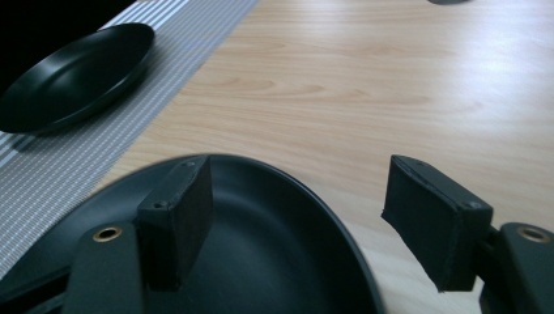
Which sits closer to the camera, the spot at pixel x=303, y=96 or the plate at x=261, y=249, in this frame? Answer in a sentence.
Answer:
Between the spot at pixel x=303, y=96 and the plate at x=261, y=249, the one closer to the camera is the plate at x=261, y=249.
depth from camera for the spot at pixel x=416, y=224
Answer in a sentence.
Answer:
The spot at pixel x=416, y=224 has a depth from the camera of 3.2 inches.
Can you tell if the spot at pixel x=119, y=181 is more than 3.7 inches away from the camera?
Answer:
yes
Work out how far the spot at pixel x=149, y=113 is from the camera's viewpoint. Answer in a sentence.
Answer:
Looking through the camera, the spot at pixel x=149, y=113 is about 11.7 inches away.
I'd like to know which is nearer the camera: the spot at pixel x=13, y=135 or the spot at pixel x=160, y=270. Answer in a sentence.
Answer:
Of the spot at pixel x=13, y=135 and the spot at pixel x=160, y=270, the camera is closer to the spot at pixel x=160, y=270.
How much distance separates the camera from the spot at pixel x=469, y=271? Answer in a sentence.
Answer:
The picture puts the spot at pixel x=469, y=271 at a depth of 2.7 inches.
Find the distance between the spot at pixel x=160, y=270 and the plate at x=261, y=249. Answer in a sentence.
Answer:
The straight-line distance between the spot at pixel x=160, y=270 and the plate at x=261, y=249 is 4.0 inches.
